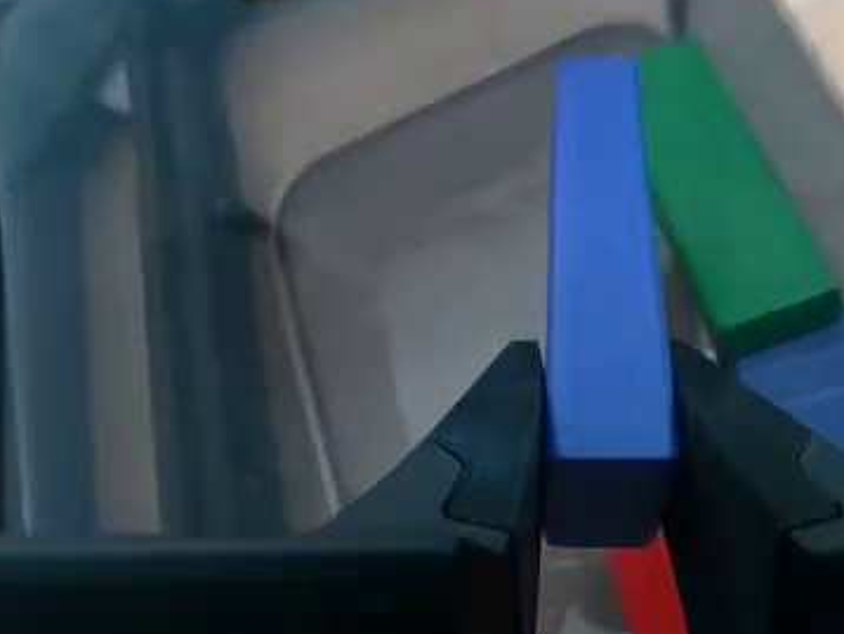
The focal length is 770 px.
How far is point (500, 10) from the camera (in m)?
0.216
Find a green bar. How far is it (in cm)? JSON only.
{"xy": [732, 222], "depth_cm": 15.4}
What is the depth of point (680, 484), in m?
0.080
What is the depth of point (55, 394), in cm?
19.3
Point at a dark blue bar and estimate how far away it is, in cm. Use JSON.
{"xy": [611, 444], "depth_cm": 8.1}
